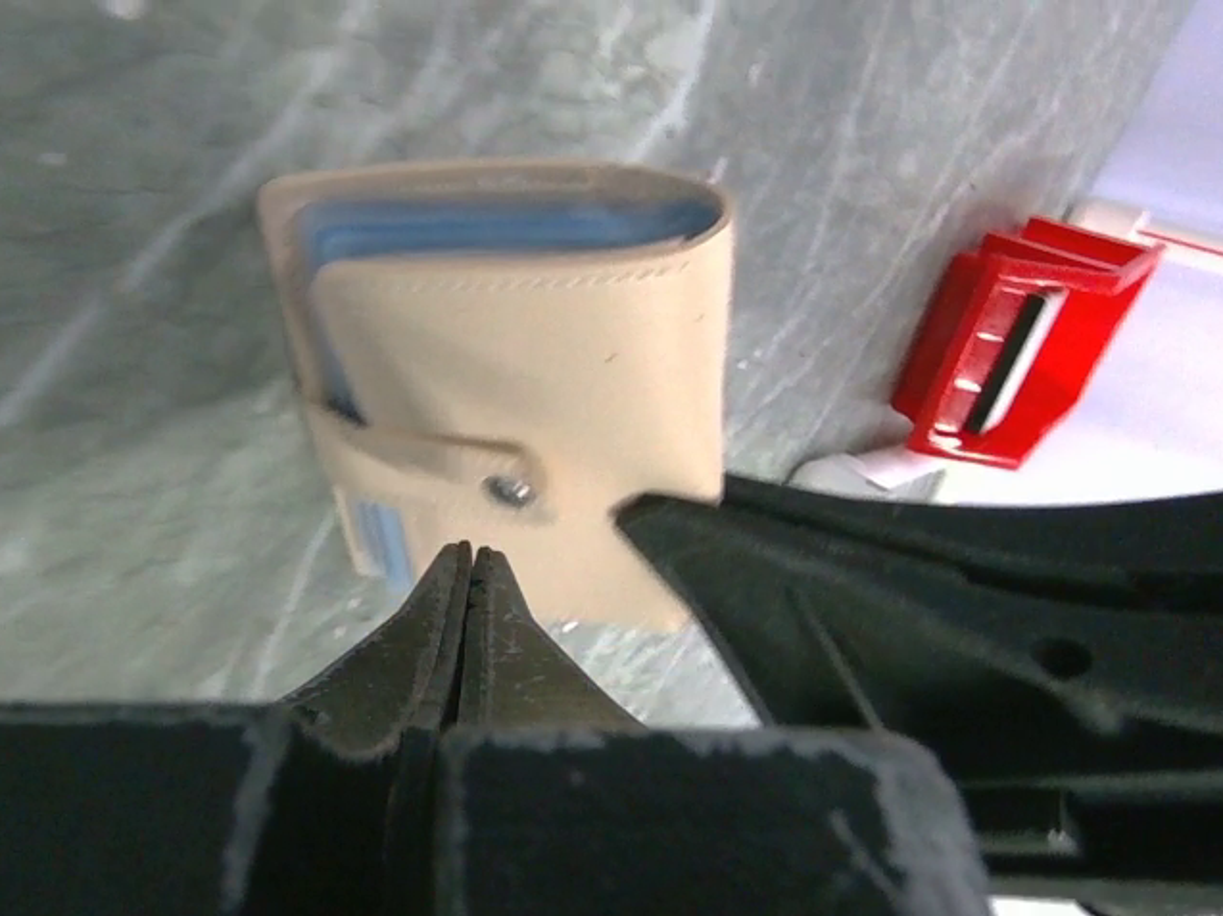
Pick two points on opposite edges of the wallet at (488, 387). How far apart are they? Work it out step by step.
Physical size ≈ 8.3 cm
Opposite edges: (297, 378), (721, 400)
Size in the image = √((721 - 297)² + (400 - 378)²) = 425 px
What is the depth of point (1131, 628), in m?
0.14
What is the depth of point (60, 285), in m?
0.13
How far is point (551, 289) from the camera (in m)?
0.13
